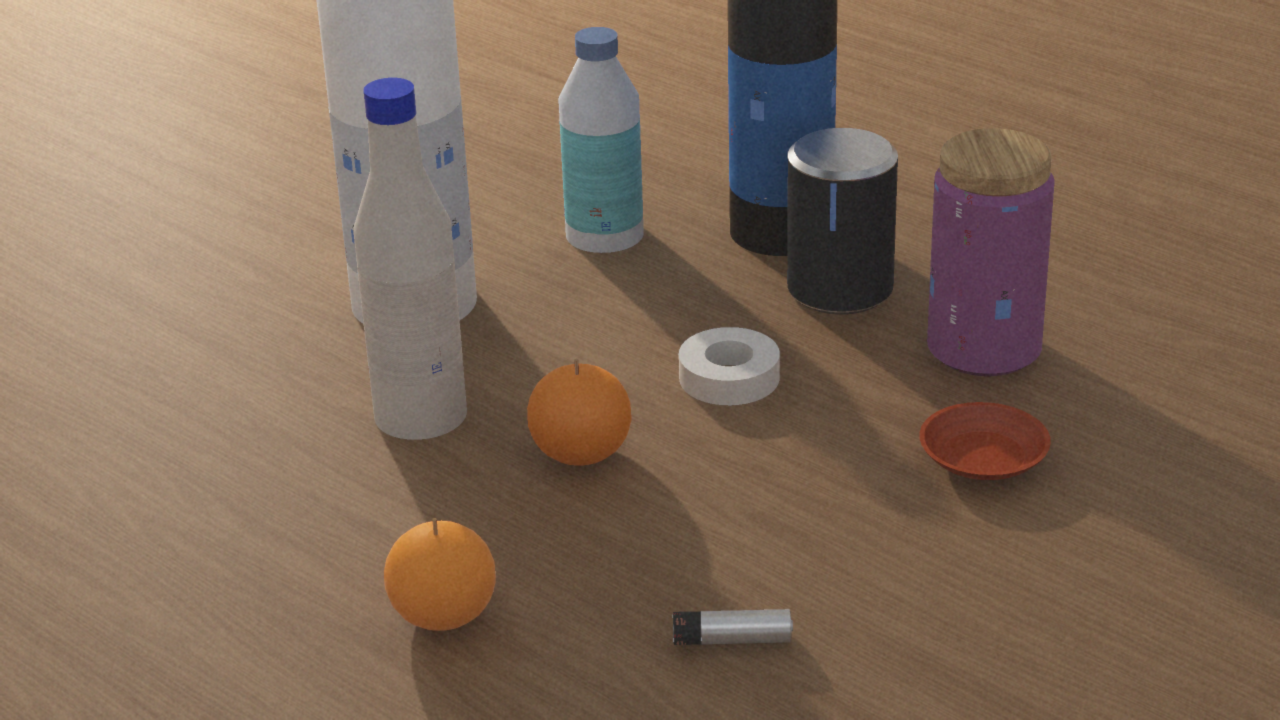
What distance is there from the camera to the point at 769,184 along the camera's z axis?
5.186ft

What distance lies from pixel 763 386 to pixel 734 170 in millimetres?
215

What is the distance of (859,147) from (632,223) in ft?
0.637

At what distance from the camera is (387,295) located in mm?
1368

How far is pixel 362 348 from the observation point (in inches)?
59.81

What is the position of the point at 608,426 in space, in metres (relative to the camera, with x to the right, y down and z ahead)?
(-0.019, 0.041, 1.362)

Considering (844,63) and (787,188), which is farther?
(844,63)

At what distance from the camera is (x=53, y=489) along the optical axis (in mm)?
1388

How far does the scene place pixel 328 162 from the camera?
175.9 cm

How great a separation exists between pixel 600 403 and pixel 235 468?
0.777 feet

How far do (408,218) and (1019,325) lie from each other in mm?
401

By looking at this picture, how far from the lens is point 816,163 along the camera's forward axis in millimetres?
1491

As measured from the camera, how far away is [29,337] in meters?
1.545

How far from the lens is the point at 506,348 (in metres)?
1.514

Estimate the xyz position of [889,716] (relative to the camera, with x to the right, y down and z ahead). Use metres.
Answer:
(0.132, 0.189, 1.186)

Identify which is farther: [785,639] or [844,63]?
[844,63]

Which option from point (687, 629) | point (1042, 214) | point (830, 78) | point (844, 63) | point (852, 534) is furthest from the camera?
point (844, 63)
